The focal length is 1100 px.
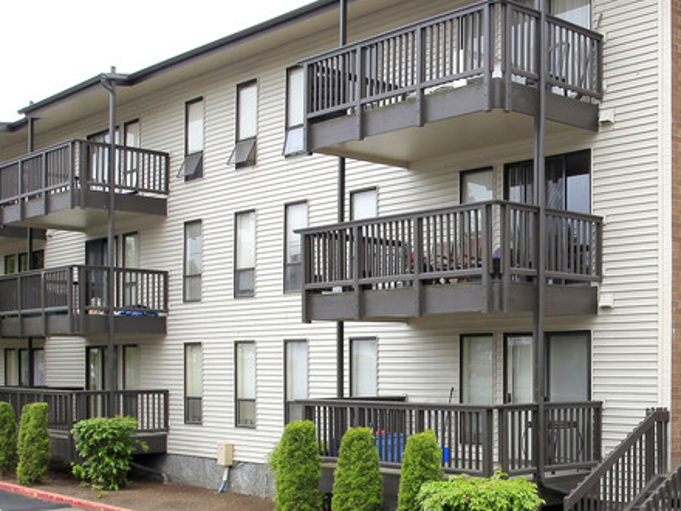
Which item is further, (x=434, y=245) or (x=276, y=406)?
(x=276, y=406)

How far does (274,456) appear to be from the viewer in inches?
671

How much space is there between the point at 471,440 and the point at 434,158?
559 cm

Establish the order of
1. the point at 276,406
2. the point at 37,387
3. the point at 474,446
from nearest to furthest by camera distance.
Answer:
the point at 474,446, the point at 276,406, the point at 37,387

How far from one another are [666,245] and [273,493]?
407 inches

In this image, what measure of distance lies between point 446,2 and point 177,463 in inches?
475

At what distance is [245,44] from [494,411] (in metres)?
11.1

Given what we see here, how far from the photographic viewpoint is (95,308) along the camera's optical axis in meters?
24.9

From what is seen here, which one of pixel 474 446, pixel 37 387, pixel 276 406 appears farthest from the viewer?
pixel 37 387

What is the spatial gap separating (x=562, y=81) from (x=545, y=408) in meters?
4.47

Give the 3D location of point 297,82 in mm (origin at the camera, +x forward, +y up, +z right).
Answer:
(22185, 3477, -827)

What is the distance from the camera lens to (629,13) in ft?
49.6

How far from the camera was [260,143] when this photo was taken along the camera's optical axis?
2299cm

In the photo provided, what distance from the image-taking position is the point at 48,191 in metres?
26.1

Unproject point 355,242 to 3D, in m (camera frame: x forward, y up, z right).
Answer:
(16.75, 0.21, 0.24)

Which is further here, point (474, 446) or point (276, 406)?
point (276, 406)

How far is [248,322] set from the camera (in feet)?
75.6

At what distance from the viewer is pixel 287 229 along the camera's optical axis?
22.0m

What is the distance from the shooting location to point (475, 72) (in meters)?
14.7

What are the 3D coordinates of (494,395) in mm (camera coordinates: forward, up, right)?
(16932, -2166, 2395)

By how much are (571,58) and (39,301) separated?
619 inches

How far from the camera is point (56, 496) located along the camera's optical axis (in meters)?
22.6

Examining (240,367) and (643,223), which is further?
(240,367)
